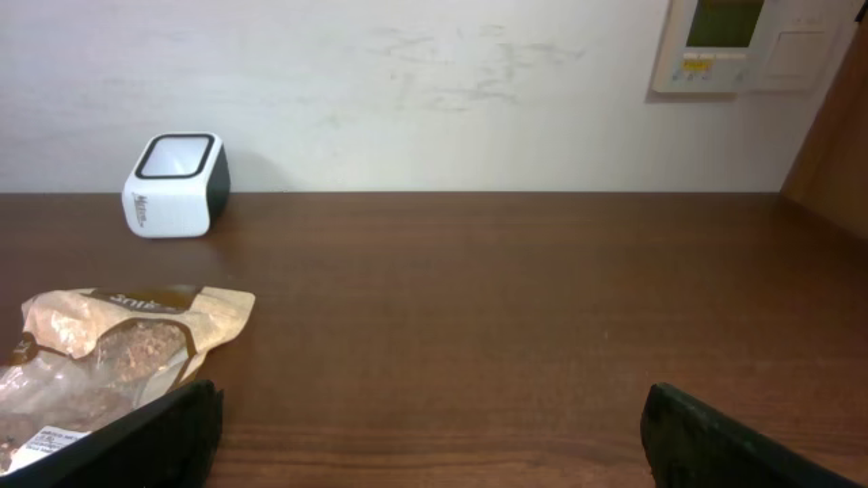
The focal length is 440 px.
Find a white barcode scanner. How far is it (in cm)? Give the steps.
Pixel: (176, 189)
Edge pixels: (125, 185), (229, 185)
Size in pixels = 229 - 125 = 104 px
Actual size: about 11.6 cm
Depth = focal length * actual size / size in pixels = 440 * 11.6 / 104 = 49.1 cm
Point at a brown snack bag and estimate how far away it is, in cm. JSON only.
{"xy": [115, 344], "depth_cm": 29.9}
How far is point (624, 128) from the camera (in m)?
0.619
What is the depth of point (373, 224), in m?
0.548
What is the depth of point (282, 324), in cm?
37.7
